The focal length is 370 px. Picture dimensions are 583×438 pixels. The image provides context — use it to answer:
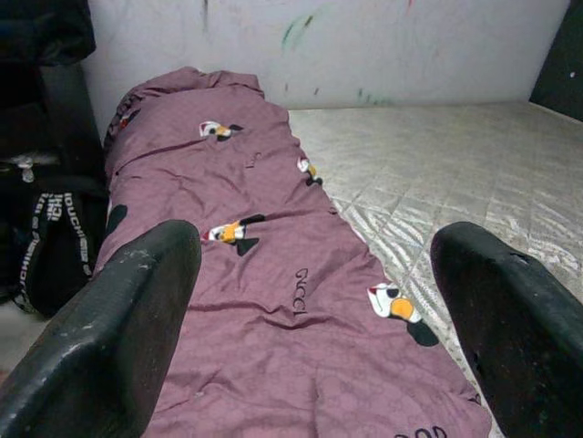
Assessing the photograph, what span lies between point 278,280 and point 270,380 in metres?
0.164

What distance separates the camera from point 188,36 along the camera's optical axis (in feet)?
3.712

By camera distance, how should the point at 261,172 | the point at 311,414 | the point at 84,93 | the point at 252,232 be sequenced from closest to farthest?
the point at 311,414 → the point at 252,232 → the point at 261,172 → the point at 84,93

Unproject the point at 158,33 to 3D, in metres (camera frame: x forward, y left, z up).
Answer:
(1.105, 0.406, 0.562)

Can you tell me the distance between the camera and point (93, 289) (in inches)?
2.54

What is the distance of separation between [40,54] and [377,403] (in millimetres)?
889

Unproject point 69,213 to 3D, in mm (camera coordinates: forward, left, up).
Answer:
(899, 548, 15)

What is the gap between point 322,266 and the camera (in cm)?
60.2

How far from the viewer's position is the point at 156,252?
0.076 meters

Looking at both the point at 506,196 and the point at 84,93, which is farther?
the point at 84,93

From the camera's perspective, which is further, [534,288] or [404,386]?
[404,386]

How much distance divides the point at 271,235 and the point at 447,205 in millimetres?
438

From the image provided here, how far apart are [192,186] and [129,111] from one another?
1.468 feet

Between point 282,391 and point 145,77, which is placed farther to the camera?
point 145,77

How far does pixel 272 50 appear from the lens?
1.233 meters

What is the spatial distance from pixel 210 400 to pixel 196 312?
0.454 feet

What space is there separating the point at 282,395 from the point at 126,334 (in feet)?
1.374

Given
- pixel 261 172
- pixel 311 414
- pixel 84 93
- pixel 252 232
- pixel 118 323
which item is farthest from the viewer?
pixel 84 93

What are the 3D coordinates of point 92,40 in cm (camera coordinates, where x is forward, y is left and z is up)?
(85.8, 47.1, 42.0)

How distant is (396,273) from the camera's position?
0.654 m

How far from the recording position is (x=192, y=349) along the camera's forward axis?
478 millimetres

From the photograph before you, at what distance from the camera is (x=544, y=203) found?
892 millimetres

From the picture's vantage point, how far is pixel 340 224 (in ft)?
2.360
